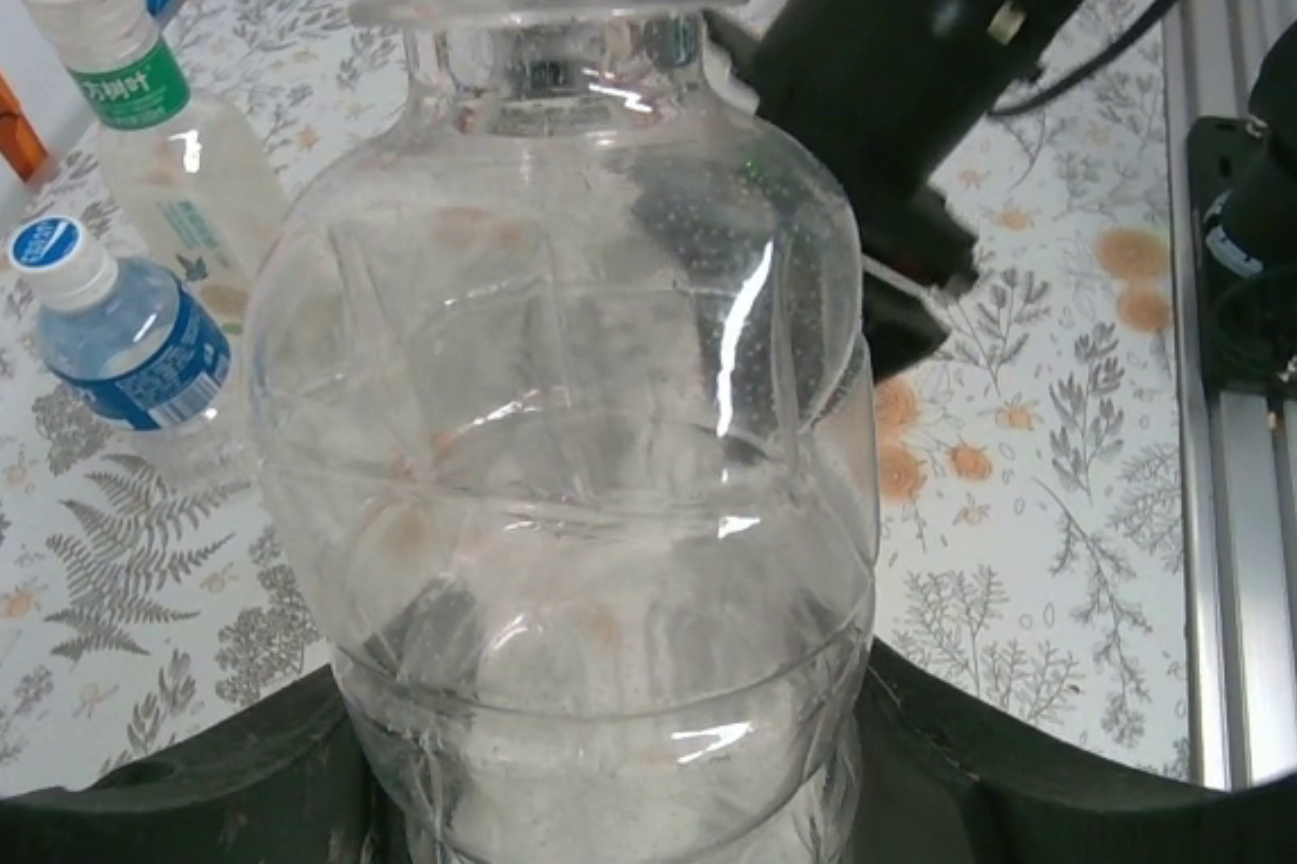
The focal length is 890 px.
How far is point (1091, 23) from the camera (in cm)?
59.4
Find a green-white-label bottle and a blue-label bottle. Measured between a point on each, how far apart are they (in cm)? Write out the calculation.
Green-white-label bottle: pixel (166, 155), depth ~ 38.9 cm
Blue-label bottle: pixel (132, 350), depth ~ 36.1 cm
Gap in the image plane ~ 9.1 cm
Depth gap = 38.9 - 36.1 = 2.8 cm
Distance = sqrt(gap in the image plane**2 + depth gap**2) = sqrt(9.1**2 + 2.8**2) = 9.5 cm
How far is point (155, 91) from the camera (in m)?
0.369
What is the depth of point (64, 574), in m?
0.444
